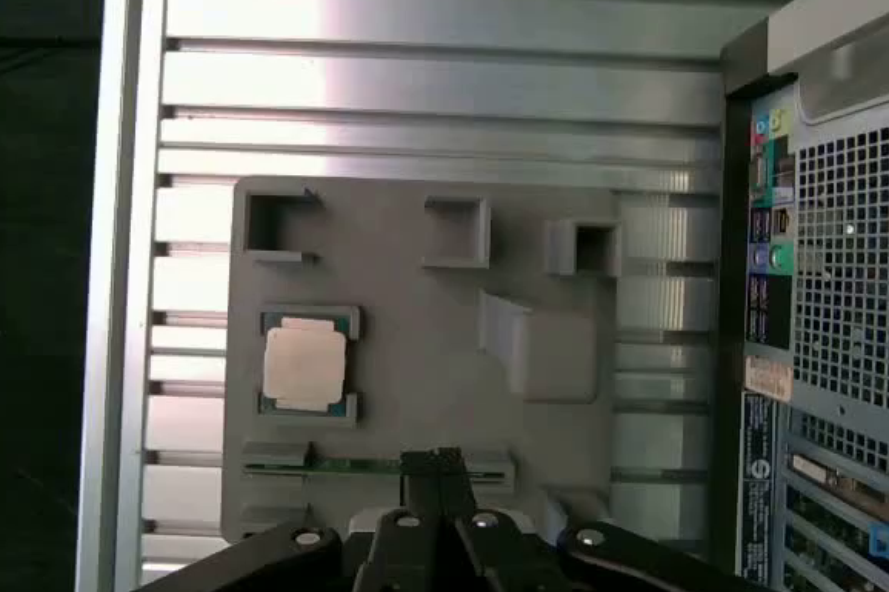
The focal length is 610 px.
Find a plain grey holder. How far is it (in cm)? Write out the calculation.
Position in the image: (545, 348)
Endpoints: (538, 311), (538, 402)
Span in the image = 402 - 311 = 91 px
True span ≈ 3.0 cm
Distance = focal length · true span / span in the image = 610 · 3.0 / 91 = 20.1 cm
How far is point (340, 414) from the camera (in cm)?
33.0
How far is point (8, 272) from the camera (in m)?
1.198
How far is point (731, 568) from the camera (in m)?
0.331
